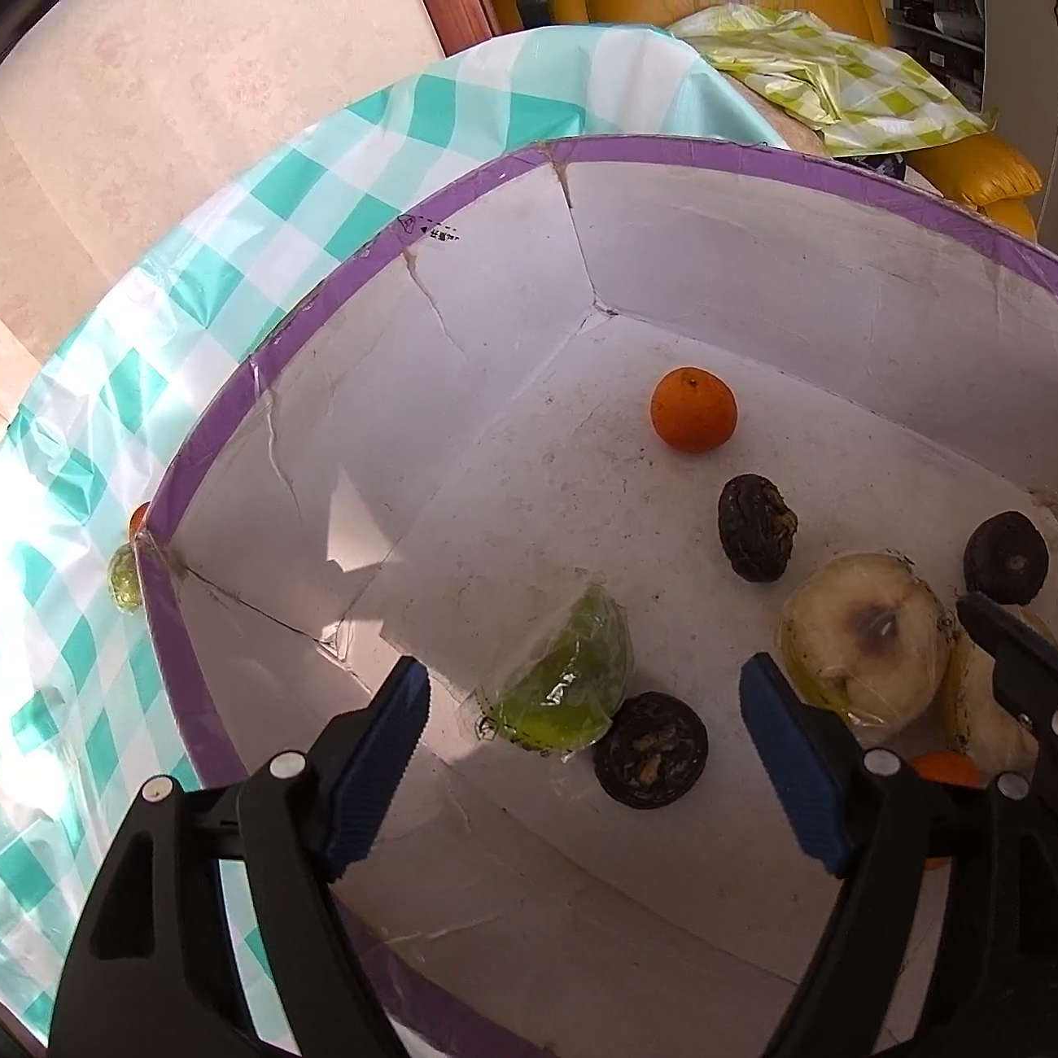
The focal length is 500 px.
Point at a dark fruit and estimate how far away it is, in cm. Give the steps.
Position in the image: (758, 526)
Endpoints: (758, 475), (758, 582)
Size in pixels = 582 - 475 = 107 px
Actual size ≈ 3.9 cm
Depth = focal length × actual size / size in pixels = 500 × 3.9 / 107 = 18.2 cm
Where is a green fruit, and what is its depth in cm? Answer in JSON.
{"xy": [563, 703], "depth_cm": 13.5}
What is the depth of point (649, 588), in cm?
19.8
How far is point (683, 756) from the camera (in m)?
0.146
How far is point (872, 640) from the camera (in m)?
0.139
